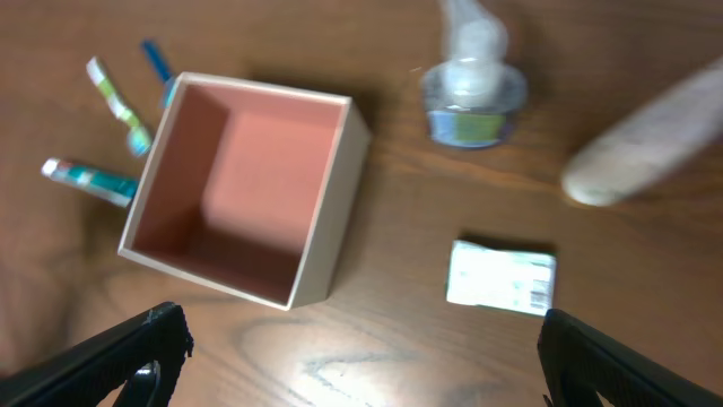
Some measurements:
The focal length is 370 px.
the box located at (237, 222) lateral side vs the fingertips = left
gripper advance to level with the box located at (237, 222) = 0.31 metres
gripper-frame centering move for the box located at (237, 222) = left 0.14 metres / down 0.13 metres
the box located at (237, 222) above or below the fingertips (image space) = above
